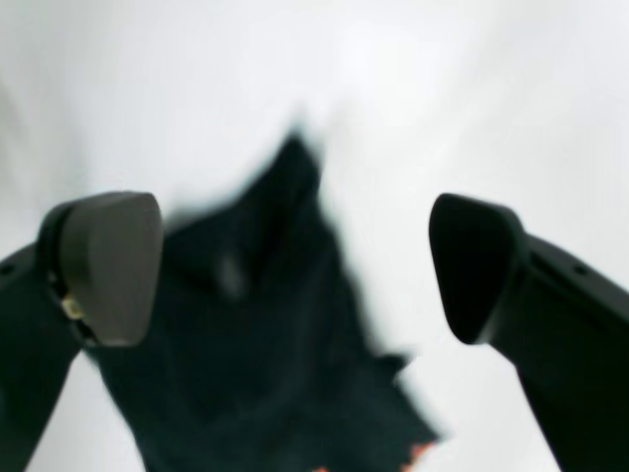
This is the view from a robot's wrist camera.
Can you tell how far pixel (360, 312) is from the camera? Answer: 10.1 inches
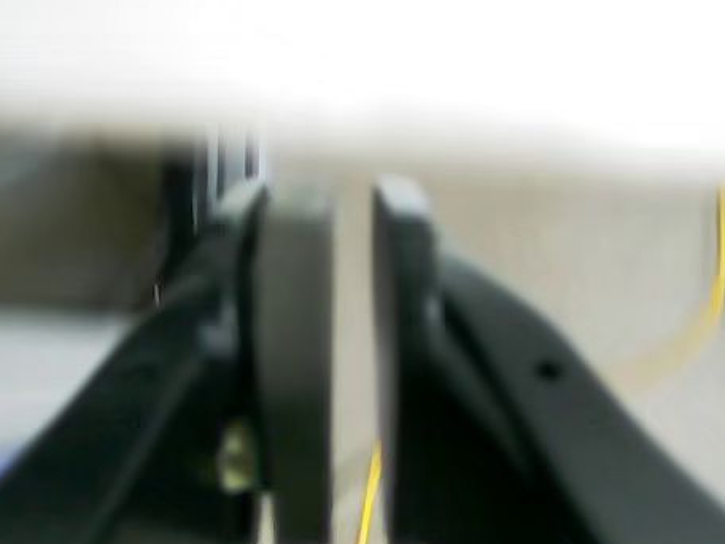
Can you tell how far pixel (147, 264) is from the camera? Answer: 38.0 inches
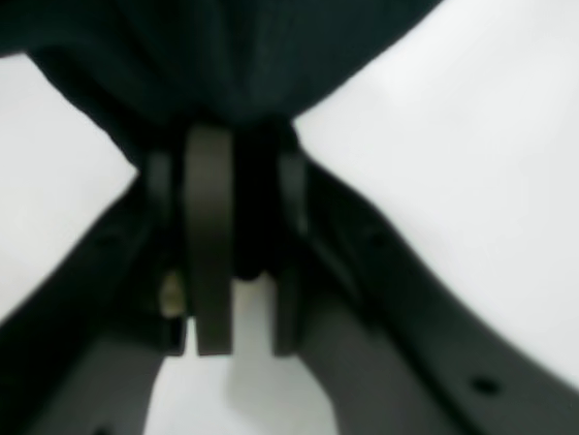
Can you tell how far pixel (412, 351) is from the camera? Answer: 2.5 inches
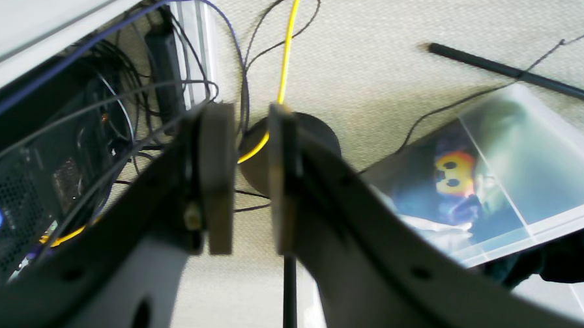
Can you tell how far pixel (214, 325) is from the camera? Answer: 45.9 inches
